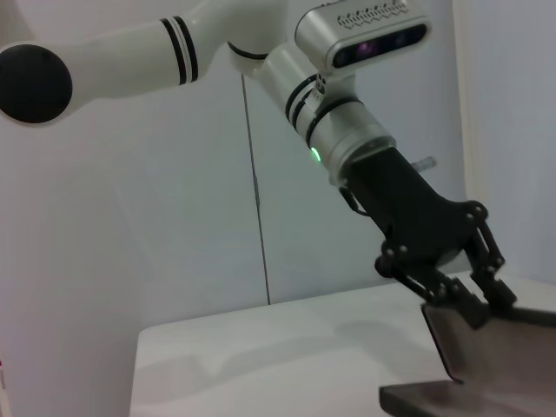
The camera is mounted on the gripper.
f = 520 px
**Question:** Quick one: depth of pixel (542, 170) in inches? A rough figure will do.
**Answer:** approximately 31 inches

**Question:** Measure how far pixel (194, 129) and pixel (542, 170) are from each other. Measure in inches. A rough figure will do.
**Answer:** approximately 21 inches

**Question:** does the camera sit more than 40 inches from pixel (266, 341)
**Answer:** no

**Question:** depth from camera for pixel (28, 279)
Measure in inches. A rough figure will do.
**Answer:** approximately 29 inches

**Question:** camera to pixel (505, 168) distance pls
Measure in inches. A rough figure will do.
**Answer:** approximately 34 inches

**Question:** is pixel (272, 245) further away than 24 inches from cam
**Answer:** yes

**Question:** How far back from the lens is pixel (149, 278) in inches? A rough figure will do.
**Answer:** approximately 31 inches

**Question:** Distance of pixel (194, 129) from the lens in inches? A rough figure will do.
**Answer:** approximately 31 inches

